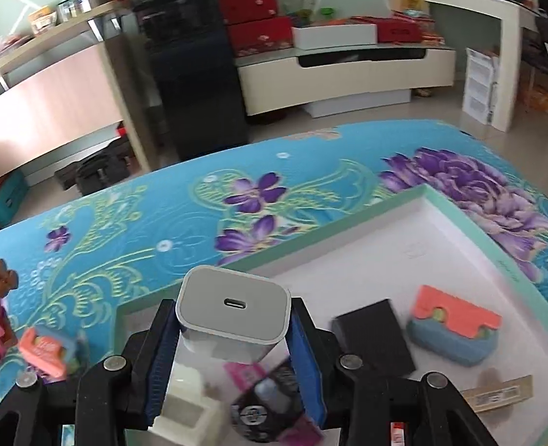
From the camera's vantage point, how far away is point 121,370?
0.065m

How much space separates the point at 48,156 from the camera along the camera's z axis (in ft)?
4.261

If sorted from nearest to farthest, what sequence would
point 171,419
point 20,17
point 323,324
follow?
1. point 171,419
2. point 323,324
3. point 20,17

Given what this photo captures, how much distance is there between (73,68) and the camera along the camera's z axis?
3.125 ft

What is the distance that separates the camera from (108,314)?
0.225 metres

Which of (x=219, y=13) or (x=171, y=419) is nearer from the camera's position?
(x=171, y=419)

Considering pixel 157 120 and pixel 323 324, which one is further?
pixel 157 120

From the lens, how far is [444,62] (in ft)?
4.405

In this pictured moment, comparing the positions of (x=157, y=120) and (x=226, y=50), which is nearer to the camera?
(x=226, y=50)

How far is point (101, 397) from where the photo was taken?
5.3 cm

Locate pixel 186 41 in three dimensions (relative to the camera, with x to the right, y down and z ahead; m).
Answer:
(-0.301, -0.685, 0.939)

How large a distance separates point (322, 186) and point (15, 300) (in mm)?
367

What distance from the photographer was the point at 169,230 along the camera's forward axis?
0.945ft

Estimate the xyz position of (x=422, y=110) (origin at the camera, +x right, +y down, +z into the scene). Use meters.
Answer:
(0.843, -0.613, 1.431)

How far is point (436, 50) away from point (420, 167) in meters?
1.507

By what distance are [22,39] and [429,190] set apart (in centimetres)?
164.8

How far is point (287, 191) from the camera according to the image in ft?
1.021

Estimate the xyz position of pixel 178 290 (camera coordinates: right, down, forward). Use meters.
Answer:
(-0.070, 0.050, 0.208)

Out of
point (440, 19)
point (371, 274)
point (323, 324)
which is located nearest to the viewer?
point (323, 324)

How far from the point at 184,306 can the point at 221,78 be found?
116.7 cm

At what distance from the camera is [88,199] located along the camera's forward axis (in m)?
0.344

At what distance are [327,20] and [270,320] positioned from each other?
171.2 centimetres

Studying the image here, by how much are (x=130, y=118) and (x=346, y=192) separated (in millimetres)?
801
